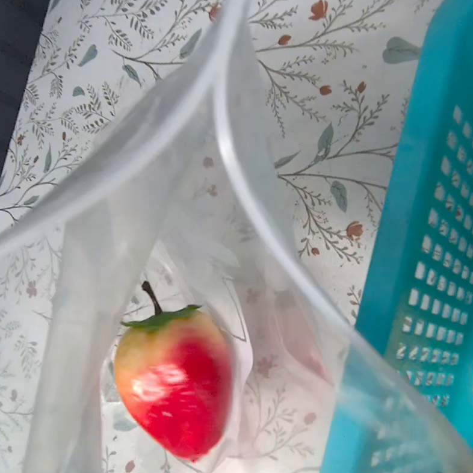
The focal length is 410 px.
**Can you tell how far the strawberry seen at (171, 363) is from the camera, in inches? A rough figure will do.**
Depth: 8 in.

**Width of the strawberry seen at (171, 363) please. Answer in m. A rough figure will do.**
Maybe 0.06 m.

